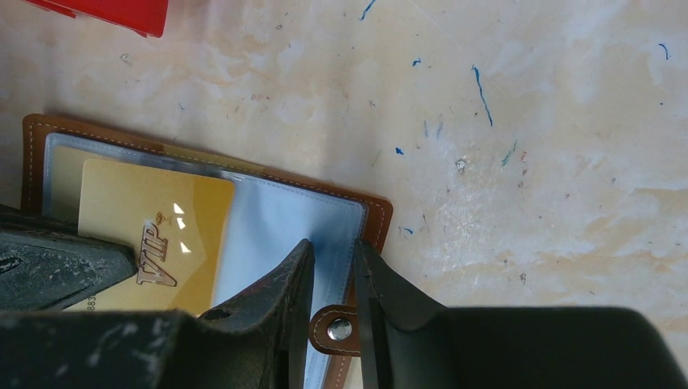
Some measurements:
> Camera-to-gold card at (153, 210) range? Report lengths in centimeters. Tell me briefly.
14.4 centimeters from the camera.
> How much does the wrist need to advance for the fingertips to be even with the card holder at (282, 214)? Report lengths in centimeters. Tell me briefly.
Estimated 1.2 centimeters.
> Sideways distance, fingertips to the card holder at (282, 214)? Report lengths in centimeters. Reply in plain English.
2.3 centimeters to the left to line up with the card holder at (282, 214).
